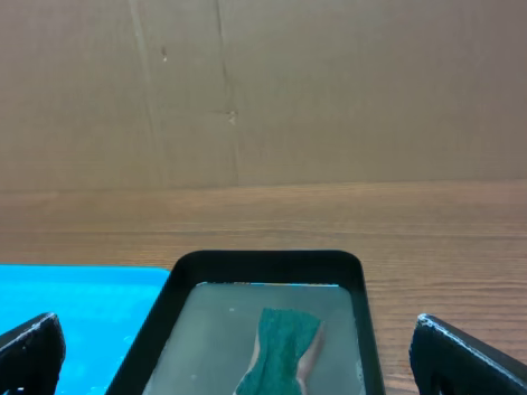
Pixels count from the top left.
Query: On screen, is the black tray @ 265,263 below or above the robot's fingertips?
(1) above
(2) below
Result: 1
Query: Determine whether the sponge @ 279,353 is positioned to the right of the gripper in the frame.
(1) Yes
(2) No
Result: 1
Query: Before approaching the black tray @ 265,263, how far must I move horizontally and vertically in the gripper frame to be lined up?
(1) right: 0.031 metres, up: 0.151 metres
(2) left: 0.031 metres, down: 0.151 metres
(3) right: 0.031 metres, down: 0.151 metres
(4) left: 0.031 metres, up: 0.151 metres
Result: 3
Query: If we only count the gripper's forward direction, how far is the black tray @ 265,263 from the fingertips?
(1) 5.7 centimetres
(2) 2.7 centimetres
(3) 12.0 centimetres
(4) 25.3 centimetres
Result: 4
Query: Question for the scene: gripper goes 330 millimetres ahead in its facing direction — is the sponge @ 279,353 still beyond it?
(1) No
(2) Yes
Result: 1
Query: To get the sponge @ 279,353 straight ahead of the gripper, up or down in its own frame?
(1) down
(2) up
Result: 1
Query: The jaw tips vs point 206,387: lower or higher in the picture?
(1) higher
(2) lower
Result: 1
